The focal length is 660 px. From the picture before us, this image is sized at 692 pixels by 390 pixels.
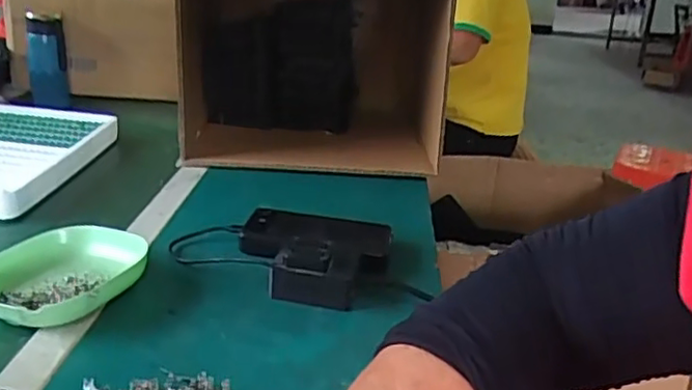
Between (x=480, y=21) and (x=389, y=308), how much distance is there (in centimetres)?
107.3

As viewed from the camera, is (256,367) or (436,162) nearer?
(256,367)

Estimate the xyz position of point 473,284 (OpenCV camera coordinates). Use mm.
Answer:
(65, 46, 349)

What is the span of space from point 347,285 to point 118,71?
741 mm

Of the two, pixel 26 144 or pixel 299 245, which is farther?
pixel 26 144

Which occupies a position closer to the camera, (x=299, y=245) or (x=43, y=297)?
(x=43, y=297)

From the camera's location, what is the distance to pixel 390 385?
0.293 m

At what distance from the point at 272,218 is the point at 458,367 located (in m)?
0.440

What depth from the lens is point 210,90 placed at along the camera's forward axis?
1106 millimetres

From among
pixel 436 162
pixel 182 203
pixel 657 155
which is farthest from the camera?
pixel 657 155

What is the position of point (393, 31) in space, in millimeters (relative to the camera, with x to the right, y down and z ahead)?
(82, -284, 1142)

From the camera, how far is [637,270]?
0.303 metres

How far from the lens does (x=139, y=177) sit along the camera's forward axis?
0.966 meters

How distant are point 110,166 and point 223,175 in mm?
195

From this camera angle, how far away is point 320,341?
1.851 feet

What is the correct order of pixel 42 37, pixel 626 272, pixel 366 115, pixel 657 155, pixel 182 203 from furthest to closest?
pixel 657 155
pixel 366 115
pixel 42 37
pixel 182 203
pixel 626 272

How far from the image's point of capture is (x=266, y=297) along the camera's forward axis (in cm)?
61.2

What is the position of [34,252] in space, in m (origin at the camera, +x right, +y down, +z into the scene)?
(-0.298, 0.055, 0.624)

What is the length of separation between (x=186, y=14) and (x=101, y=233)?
0.436m

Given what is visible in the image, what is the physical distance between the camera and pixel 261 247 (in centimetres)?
67.9

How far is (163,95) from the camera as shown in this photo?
1.199 metres

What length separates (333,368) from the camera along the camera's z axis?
20.89 inches

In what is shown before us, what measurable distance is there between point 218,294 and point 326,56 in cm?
54.3
